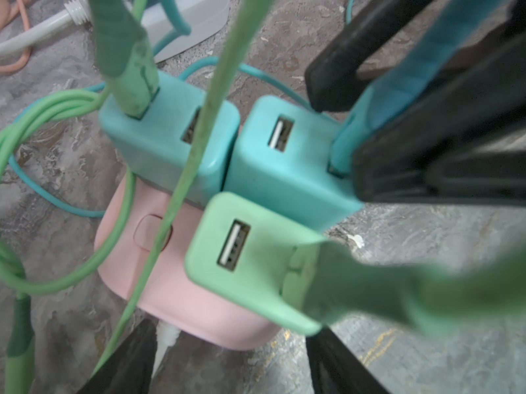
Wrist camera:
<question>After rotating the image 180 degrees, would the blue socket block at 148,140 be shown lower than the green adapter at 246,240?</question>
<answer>yes</answer>
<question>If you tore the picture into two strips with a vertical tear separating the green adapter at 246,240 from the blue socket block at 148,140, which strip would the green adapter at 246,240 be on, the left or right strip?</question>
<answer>right</answer>
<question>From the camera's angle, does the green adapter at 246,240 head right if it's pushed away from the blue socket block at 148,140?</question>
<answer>yes</answer>
